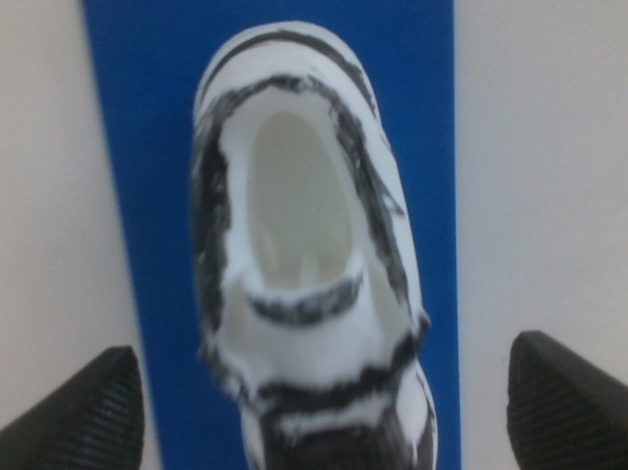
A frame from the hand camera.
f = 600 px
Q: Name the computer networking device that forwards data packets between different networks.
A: A router
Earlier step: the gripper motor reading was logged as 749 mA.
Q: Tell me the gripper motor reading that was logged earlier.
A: 749 mA
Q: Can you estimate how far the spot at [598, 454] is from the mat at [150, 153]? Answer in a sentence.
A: The actual distance between the mat at [150, 153] and the spot at [598, 454] is close to 143 millimetres.
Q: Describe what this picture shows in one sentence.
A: A white shoe with black stripes lies on a blue strip over a pale surface, with dark gripper fingertips at the lower corners.
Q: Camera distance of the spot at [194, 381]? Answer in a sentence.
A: Relative to the camera, the spot at [194, 381] sits at a depth of 196 millimetres.
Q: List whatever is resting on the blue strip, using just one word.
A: Shoe
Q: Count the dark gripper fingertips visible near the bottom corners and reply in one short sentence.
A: There are two dark gripper fingertips.
